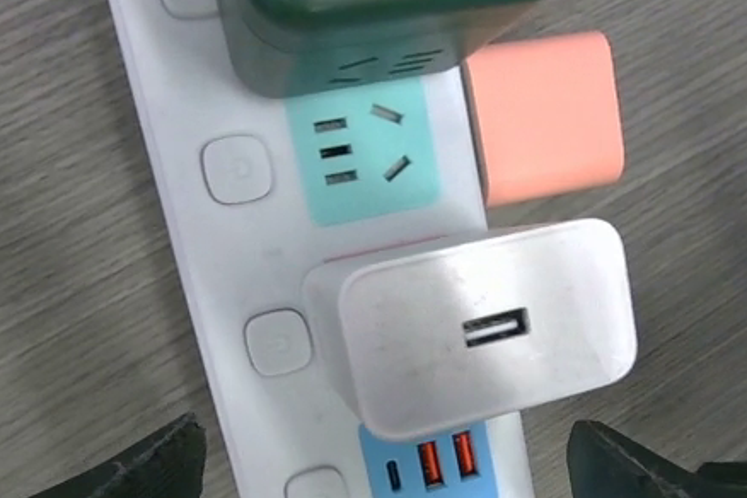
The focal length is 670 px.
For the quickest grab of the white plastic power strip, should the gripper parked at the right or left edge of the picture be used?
Left.
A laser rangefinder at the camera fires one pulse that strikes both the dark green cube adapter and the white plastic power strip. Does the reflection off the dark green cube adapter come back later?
No.
